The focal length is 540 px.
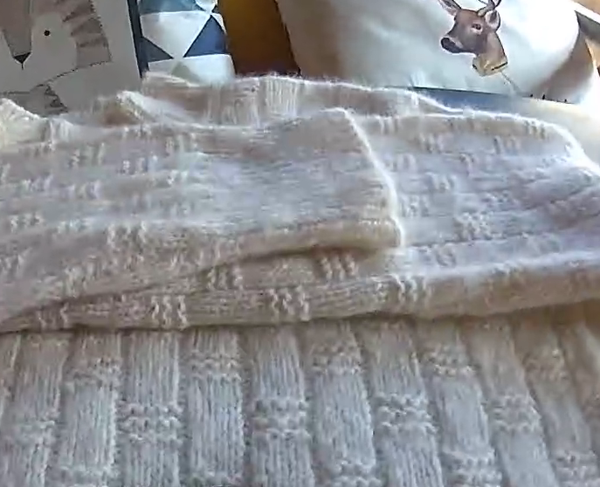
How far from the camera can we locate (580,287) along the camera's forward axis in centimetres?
16.1

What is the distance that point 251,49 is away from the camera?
0.776 metres

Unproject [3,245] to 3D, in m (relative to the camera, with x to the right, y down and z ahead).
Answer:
(-0.096, -0.003, 0.157)

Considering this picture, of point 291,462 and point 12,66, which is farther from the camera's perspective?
point 12,66

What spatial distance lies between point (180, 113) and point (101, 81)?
46.6 cm

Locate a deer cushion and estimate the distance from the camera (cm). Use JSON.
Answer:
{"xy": [435, 20], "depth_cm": 67.6}

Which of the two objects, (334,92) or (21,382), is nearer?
(21,382)

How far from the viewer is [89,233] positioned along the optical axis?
15.9cm

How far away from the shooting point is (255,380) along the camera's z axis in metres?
0.139

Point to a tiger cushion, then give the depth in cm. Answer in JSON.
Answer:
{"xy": [33, 39], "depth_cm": 63.8}

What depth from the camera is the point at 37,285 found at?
5.61 inches

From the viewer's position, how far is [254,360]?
0.477 feet

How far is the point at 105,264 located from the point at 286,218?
0.057 meters

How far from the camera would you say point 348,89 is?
289 mm

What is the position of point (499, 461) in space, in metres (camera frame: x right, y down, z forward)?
(0.053, 0.051, 0.121)

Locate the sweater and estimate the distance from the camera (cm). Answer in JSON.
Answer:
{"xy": [189, 396], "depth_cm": 13.4}

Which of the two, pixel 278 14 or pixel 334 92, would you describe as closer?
pixel 334 92

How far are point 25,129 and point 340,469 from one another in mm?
249

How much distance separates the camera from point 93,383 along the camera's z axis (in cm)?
13.5

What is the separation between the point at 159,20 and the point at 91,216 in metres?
0.579
